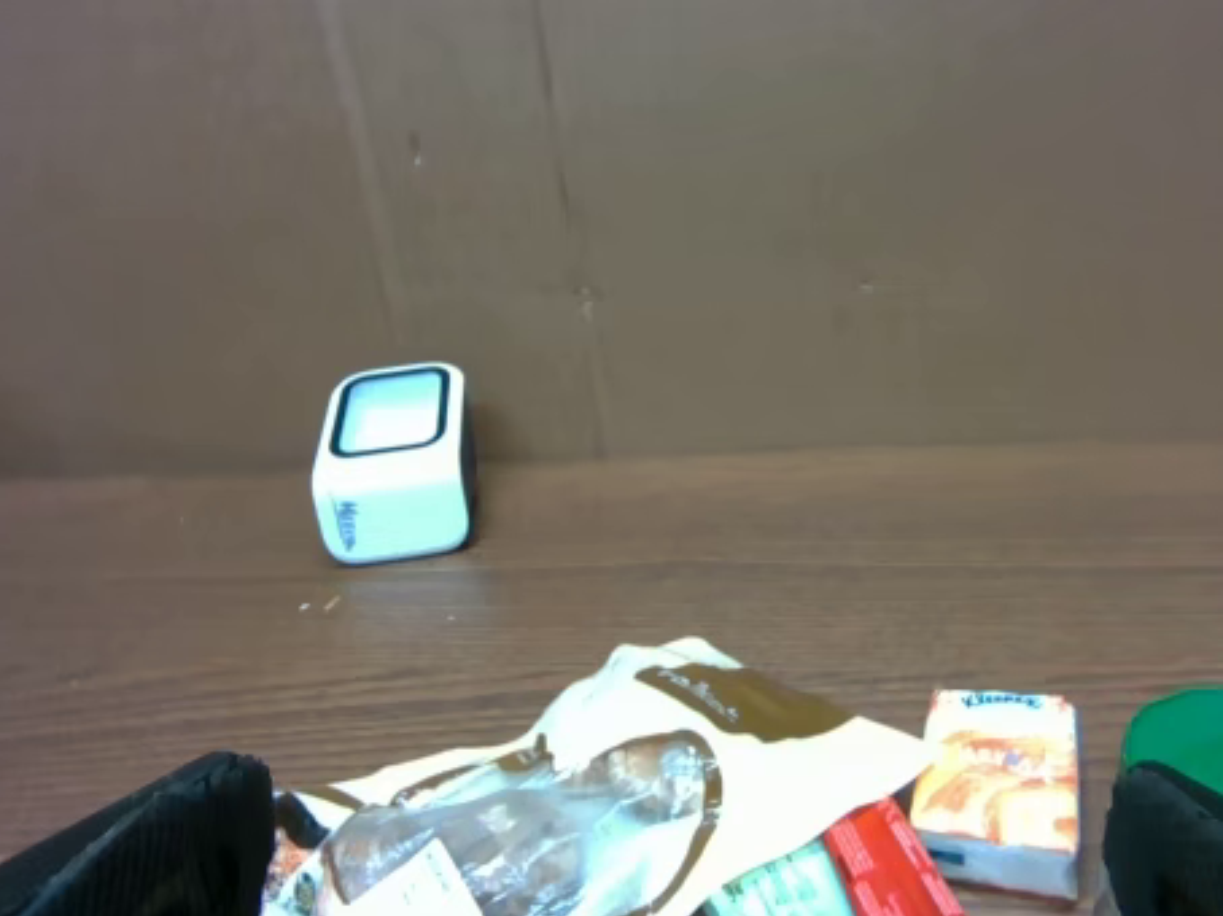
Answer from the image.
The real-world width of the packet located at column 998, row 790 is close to 5.1 cm.
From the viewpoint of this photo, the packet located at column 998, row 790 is 29.3 cm away.
